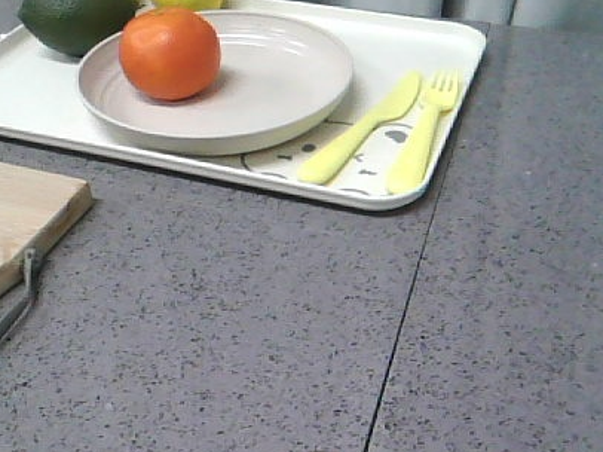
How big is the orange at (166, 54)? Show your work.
Actual size ~ 7.0 cm
Edge pixels: (119, 54), (220, 54)
Size in the image = 220 - 119 = 101 px
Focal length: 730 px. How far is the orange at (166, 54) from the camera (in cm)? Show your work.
Depth = focal length * actual size / size in the image = 730 * 7.0 / 101 = 50.6 cm
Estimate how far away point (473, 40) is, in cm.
59.9
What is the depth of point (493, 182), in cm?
47.1
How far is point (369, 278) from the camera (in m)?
0.405
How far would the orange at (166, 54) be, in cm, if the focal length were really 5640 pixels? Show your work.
Depth = focal length * actual size / size in the image = 5640 * 7.0 / 101 = 390.9 cm
